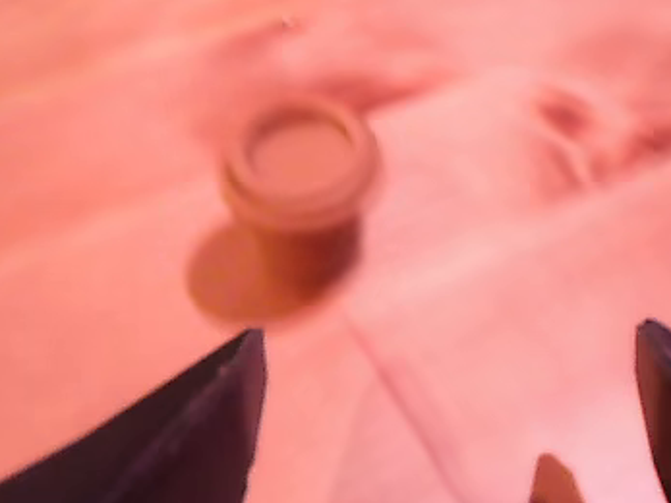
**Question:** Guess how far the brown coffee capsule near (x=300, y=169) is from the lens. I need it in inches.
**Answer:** approximately 6.3 in

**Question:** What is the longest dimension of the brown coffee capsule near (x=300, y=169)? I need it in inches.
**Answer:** approximately 1.5 in

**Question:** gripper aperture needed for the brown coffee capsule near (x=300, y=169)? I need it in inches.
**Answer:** approximately 1.0 in

